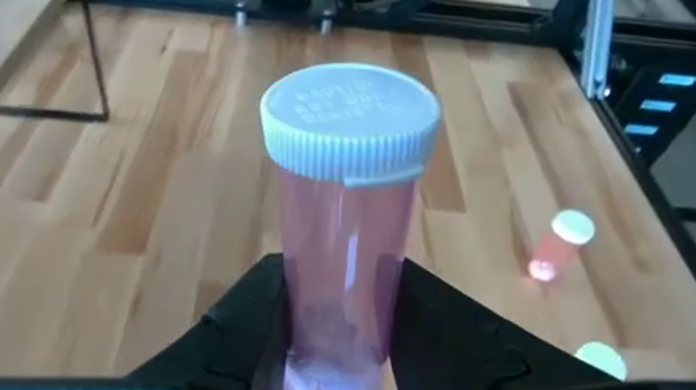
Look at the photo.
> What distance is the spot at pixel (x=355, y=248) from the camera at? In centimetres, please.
8.0 cm
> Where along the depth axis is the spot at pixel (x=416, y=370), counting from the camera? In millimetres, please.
86 mm
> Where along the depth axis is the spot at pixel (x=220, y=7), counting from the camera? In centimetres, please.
62.8 cm
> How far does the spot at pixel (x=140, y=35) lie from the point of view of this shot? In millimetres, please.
579 mm
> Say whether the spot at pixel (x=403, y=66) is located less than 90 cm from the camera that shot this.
yes
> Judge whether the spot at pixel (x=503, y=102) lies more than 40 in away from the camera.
no
